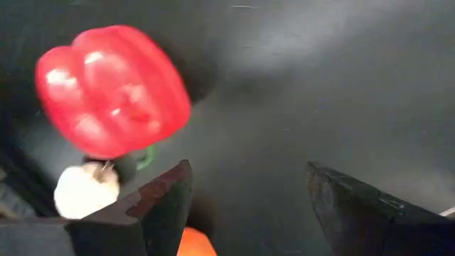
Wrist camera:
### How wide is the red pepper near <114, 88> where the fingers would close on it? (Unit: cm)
8 centimetres

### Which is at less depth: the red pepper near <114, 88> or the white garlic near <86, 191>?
the red pepper

